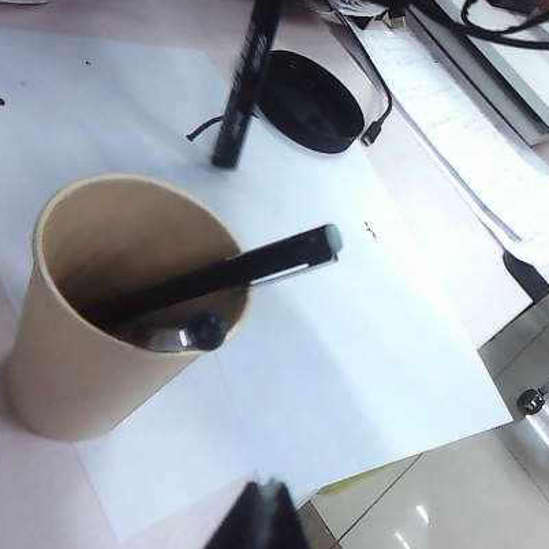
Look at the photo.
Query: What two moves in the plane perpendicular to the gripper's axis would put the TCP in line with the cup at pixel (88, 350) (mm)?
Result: The gripper should go 66 mm left and 39 mm down.
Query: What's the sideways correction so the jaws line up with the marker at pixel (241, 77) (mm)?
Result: Maybe 46 mm left.
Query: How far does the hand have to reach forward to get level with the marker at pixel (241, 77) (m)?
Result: Roughly 0.304 m ahead of the tips.
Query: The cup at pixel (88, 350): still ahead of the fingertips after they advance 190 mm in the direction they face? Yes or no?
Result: No
